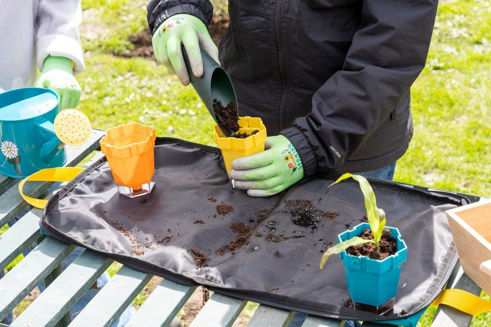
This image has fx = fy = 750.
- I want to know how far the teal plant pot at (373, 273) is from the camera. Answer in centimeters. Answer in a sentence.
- The distance between the lens and the teal plant pot at (373, 273) is 91.4 cm.
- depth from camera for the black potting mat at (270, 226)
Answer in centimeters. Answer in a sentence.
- The range from the camera to the black potting mat at (270, 226) is 109.7 cm.
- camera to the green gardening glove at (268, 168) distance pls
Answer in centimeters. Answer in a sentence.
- The distance between the lens and the green gardening glove at (268, 168) is 115.3 cm.
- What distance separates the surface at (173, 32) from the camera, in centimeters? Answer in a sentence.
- The range from the camera to the surface at (173, 32) is 127.3 cm.
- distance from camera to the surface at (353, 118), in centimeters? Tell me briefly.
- The surface at (353, 118) sits 117.5 cm from the camera.
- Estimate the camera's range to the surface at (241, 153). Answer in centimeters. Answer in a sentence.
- From the viewpoint of this photo, the surface at (241, 153) is 116.2 cm away.
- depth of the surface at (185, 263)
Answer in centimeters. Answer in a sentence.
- The photo places the surface at (185, 263) at a depth of 103.5 cm.
